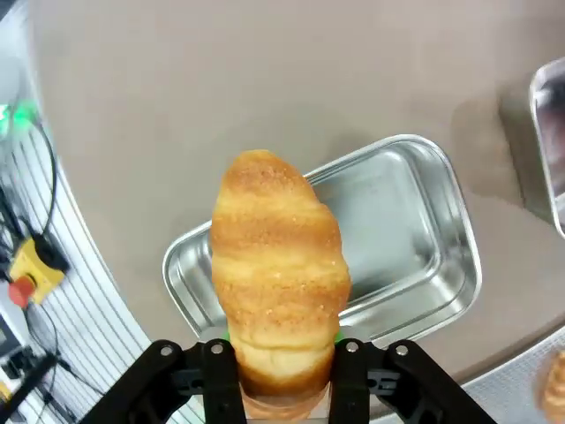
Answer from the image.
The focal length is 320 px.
<question>the container at [397, 239] further from lens than the bread at [278, 266]
(A) No
(B) Yes</question>
<answer>B</answer>
<question>The spot at [35, 154] nearer to the lens than the spot at [339, 138]?
(A) Yes
(B) No</question>
<answer>B</answer>
<question>The spot at [65, 50] is how far from the camera?
(A) 209 mm
(B) 444 mm</question>
<answer>A</answer>
<question>Depth reading at the spot at [305, 15]?
(A) 372 mm
(B) 194 mm</question>
<answer>B</answer>
<question>Find the depth of the spot at [442, 205].
(A) 186 mm
(B) 58 mm
(C) 104 mm</question>
<answer>A</answer>
<question>Along the viewing direction, how far away is the spot at [222, 389]?
(A) 79 mm
(B) 146 mm
(C) 43 mm
(D) 271 mm</question>
<answer>A</answer>
<question>Estimate, in the real 3D scene, the distance from the container at [397, 239] to the bread at [278, 266].
(A) 557 mm
(B) 158 mm
(C) 297 mm</question>
<answer>B</answer>
<question>distance from the spot at [305, 15] to the spot at [222, 389]?
(A) 224 mm
(B) 1006 mm
(C) 475 mm</question>
<answer>A</answer>
